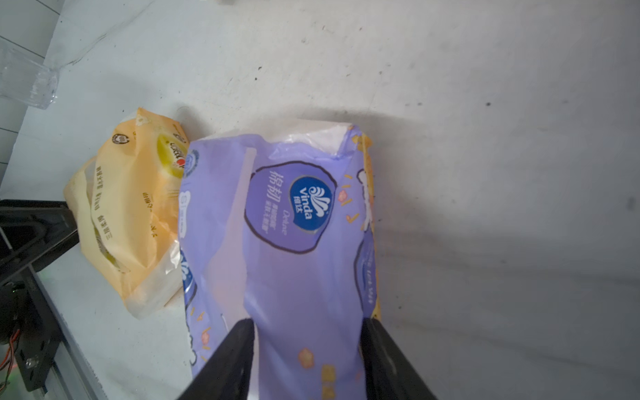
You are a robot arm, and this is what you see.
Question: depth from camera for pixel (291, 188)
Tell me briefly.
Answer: That's 9.9 cm.

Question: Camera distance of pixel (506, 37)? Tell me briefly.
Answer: 11.8 cm.

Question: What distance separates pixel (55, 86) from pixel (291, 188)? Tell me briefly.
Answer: Roughly 51.4 cm in a straight line.

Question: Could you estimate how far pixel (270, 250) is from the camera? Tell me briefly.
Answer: About 8.9 cm from the camera.

